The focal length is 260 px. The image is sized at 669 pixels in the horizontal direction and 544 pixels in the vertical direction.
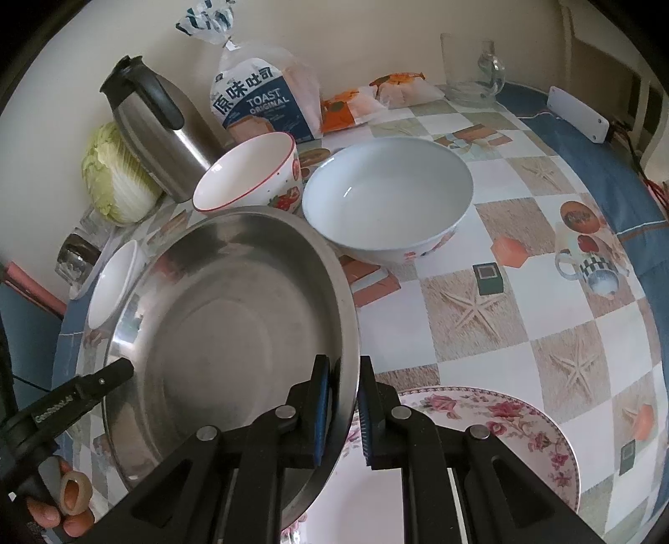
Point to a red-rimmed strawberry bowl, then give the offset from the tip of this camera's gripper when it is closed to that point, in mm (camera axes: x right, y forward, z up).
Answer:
[251, 172], offset (-97, 119, 171)

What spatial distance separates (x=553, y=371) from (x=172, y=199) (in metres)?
0.537

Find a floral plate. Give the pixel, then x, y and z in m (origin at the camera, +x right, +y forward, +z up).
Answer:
(514, 423), at (0.094, 0.101, -0.069)

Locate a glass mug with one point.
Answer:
(473, 71)

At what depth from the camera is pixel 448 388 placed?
113 millimetres

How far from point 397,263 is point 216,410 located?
0.508 feet

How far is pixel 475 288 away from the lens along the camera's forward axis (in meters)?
0.161

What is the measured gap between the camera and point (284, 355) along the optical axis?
15.4cm

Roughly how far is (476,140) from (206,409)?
0.370 meters

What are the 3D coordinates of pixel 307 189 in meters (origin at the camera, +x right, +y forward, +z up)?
(-0.022, 0.169, 0.074)

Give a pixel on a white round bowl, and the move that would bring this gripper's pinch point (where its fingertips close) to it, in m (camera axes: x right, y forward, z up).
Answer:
(389,197), offset (0.038, 0.056, 0.111)

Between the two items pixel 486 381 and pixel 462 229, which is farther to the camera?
pixel 462 229

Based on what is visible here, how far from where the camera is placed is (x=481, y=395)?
0.351 ft

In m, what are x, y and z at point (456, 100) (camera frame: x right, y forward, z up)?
(0.176, 0.273, 0.291)

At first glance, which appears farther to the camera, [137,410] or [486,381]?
[137,410]

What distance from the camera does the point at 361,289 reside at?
0.186 m

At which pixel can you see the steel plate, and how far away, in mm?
(234, 318), 176 mm

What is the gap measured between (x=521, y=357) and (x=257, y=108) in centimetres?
37.2

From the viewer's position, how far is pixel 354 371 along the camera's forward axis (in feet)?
0.334

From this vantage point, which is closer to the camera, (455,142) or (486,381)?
(486,381)

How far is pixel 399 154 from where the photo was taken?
177 millimetres

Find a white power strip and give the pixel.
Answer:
(577,113)

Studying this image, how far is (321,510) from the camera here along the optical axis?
0.378 ft
